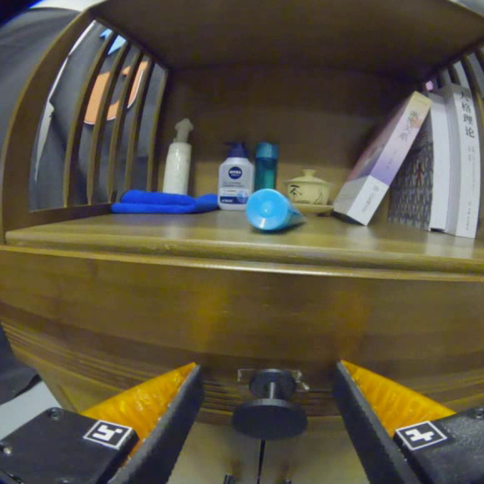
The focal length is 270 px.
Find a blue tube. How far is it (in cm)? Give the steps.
Location: (272, 214)
Opposite edges: (247, 217), (291, 203)
Apparent span = √((291 − 247)² + (217 − 203)²) = 46 px
Physical span ≈ 3.3 cm
Depth = focal length × physical span / apparent span = 270 × 3.3 / 46 = 19.4 cm
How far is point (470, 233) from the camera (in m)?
0.289
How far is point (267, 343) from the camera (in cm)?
13.2
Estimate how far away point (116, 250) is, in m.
0.130
